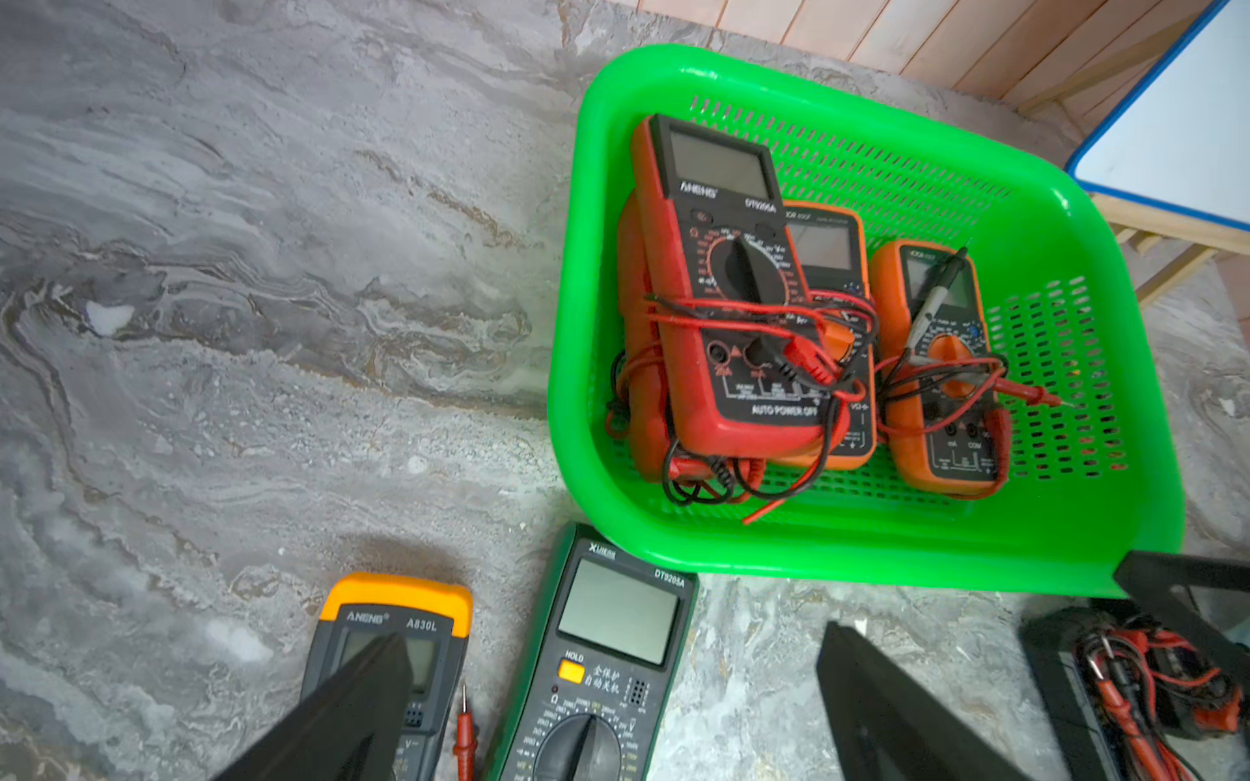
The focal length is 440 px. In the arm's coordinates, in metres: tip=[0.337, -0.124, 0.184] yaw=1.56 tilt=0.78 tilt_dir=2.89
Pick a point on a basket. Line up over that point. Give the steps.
Basket: at (880, 553)
Spot straight below the gripper: (550, 582)
Offset right in the image ~ 0.145 m
Offset up in the image ~ 0.015 m
Image right, in the arm's axes = (cos(yaw), sin(yaw)) = (cos(1.56), sin(1.56)) = (0.011, 1.000)
Image up, in the arm's axes = (-sin(yaw), cos(yaw)) = (-1.000, 0.011)
Move = offset right * image right + offset up * image up = 0.145 * (0.011, 1.000) + 0.015 * (-1.000, 0.011) = (-0.013, 0.145) m
Target = tip + move = (0.337, -0.124) + (-0.013, 0.145) = (0.324, 0.021) m
Length of the move = sqrt((-0.013)**2 + 0.145**2) = 0.146 m
Lined up before the move (within 0.02 m)? 0.146 >= 0.02, so no
